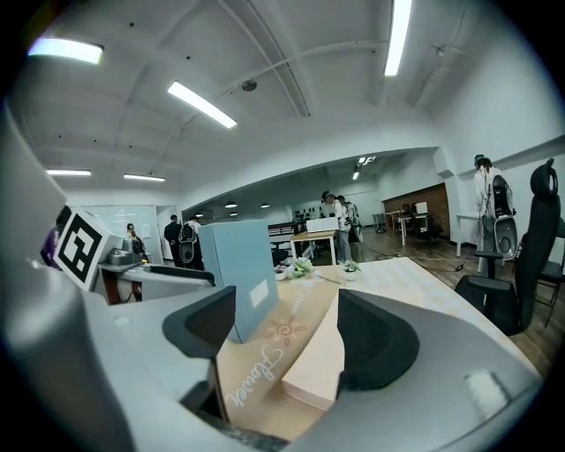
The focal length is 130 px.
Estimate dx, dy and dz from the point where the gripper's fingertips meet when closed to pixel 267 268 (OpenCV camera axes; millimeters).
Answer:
(-55, 101, 337)

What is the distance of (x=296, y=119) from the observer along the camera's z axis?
259.0cm

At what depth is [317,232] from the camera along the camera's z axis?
250.2 cm

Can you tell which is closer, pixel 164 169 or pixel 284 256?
pixel 284 256

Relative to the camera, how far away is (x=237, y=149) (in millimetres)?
3249

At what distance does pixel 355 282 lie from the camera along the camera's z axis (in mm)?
496

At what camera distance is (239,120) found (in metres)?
2.602

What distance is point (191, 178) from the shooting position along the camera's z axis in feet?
13.703

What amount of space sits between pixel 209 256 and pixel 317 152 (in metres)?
2.860

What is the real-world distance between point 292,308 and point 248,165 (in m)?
3.421

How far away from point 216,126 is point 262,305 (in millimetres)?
3844

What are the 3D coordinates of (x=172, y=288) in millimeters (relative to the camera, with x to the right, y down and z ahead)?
(-114, 65, 104)

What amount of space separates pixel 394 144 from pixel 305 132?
1.826 m

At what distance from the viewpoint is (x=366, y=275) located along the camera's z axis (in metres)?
0.528

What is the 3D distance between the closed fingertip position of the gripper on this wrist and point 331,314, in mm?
263

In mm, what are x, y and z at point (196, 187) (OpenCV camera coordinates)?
(-3099, -1278, 4092)

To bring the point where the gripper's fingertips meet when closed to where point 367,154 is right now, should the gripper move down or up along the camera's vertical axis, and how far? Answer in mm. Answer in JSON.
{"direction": "up", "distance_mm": 1407}

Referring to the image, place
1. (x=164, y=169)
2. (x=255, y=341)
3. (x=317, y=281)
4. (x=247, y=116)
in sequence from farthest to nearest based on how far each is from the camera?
(x=164, y=169), (x=247, y=116), (x=317, y=281), (x=255, y=341)

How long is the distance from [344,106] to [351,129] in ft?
2.028

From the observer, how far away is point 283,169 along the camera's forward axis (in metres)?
2.838

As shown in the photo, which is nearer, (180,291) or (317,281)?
(180,291)

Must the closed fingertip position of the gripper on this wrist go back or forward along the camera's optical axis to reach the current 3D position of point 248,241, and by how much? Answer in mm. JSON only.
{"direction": "forward", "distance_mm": 269}

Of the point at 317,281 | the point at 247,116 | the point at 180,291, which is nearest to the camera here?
the point at 180,291

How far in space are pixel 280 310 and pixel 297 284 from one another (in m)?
0.192

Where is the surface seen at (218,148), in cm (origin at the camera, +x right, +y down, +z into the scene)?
(-201.6, -228.7, 349.3)

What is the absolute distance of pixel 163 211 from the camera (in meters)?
4.024
